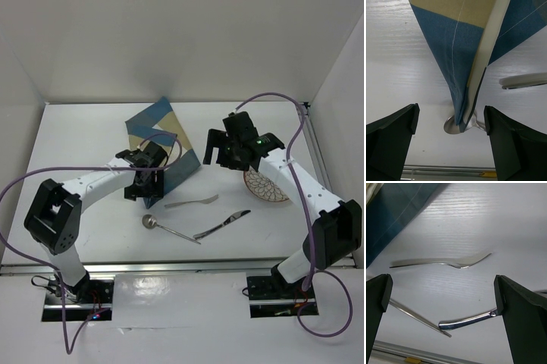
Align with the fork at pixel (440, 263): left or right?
left
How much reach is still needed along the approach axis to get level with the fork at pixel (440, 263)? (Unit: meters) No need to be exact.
0.12 m
